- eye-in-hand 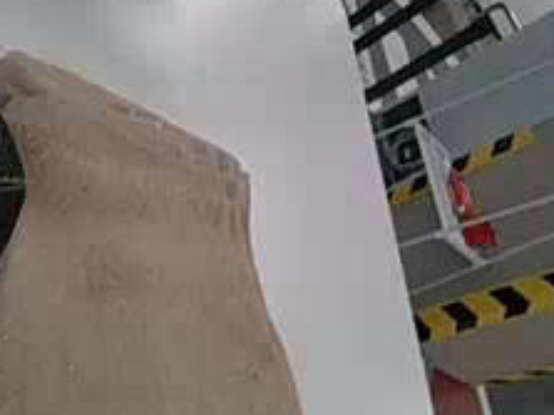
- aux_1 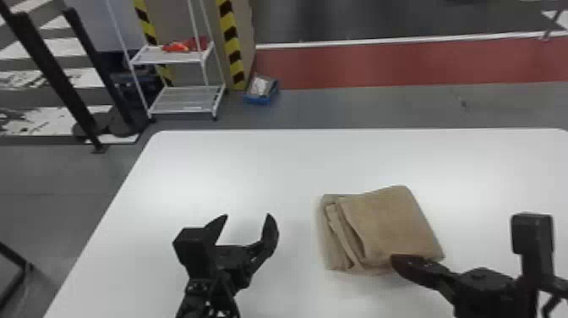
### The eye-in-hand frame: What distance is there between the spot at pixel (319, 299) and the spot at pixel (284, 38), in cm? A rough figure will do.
31

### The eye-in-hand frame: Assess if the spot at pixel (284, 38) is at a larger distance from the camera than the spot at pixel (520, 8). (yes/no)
no

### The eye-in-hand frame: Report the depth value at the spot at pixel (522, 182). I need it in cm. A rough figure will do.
226

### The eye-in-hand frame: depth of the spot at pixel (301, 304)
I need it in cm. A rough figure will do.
41

